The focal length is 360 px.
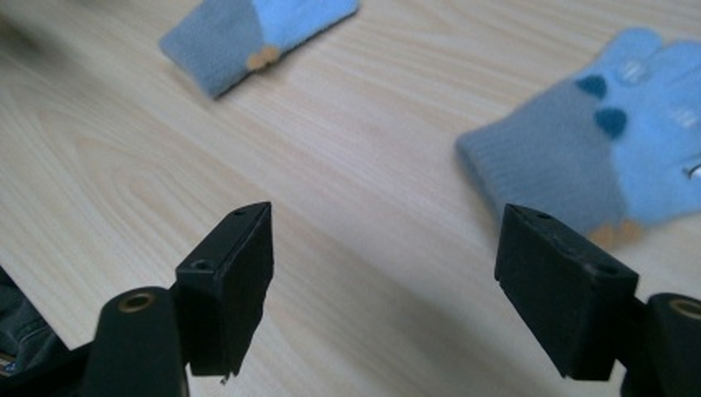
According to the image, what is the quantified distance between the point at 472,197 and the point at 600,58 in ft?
0.30

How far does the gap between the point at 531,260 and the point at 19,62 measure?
1.098ft

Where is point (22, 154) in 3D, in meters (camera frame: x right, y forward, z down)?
(-0.192, 0.210, -0.027)

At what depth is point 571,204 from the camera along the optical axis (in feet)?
0.43

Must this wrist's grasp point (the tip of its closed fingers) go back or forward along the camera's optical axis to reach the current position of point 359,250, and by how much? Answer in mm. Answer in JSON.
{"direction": "forward", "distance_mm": 41}

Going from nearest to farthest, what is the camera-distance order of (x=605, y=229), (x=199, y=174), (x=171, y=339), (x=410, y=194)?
(x=171, y=339)
(x=605, y=229)
(x=410, y=194)
(x=199, y=174)

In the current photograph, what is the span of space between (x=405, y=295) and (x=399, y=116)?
86 millimetres

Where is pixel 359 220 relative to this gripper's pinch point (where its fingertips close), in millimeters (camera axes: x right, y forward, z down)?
(-4, 46, 1)

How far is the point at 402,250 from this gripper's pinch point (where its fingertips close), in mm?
42

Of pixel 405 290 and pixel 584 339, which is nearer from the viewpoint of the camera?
pixel 584 339

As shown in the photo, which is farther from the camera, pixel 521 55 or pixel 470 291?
pixel 521 55

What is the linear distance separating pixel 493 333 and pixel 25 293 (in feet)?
0.70

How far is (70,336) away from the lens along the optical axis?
0.520 feet

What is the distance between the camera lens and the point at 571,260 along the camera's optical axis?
7.0 centimetres

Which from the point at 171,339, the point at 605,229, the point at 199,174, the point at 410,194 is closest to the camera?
the point at 171,339

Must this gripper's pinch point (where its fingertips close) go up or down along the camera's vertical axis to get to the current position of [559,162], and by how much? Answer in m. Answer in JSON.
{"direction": "up", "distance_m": 0.023}

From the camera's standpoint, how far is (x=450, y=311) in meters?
0.14

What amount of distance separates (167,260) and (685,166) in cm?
22.0

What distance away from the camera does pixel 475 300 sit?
0.14 m

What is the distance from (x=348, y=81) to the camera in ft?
0.63

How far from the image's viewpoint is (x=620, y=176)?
0.14m

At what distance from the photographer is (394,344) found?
5.36 inches

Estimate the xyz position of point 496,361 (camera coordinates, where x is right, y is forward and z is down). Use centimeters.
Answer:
(5.3, 12.8, 5.8)

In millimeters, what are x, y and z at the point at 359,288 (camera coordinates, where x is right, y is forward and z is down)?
(4, 147, 36)

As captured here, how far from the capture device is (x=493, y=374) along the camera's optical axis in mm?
127

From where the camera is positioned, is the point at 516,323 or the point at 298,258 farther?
the point at 298,258

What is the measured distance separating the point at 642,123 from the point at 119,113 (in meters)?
0.26
